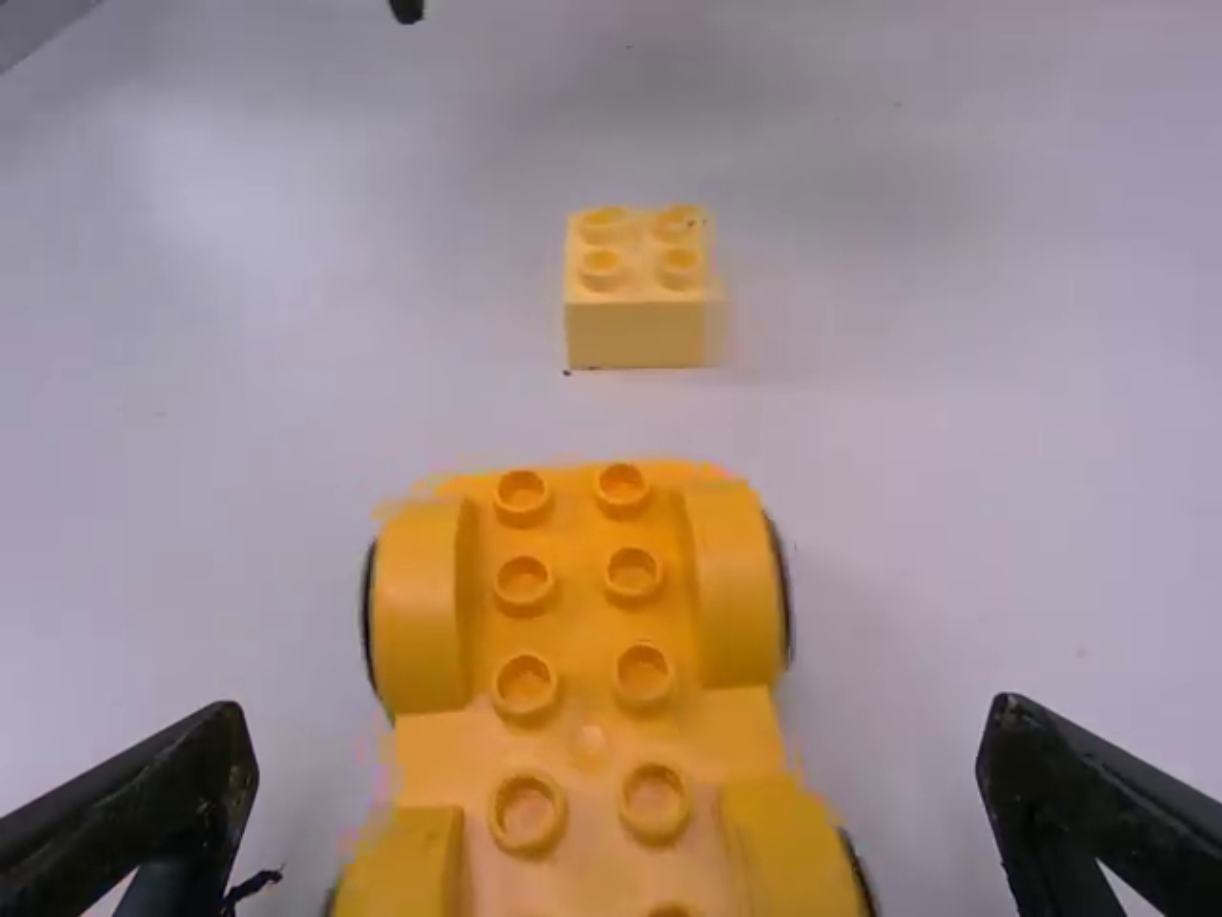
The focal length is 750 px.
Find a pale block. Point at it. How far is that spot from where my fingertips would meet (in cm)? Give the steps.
Where the fingertips would meet: at (618, 741), depth ≈ 9.5 cm
Pale block: at (640, 291), depth ≈ 15.7 cm
Forward = object depth - fingertip depth = 15.7 - 9.5 = 6.2 cm
Right of the fingertips ≈ 0.5 cm
Down from the fingertips ≈ -7.2 cm
Total distance = √(forward² + right² + down²) = √(6.2² + 0.5² + (-7.2)²) = 9.5 cm
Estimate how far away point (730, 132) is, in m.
0.236
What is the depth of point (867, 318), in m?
0.180
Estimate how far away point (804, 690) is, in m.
0.122
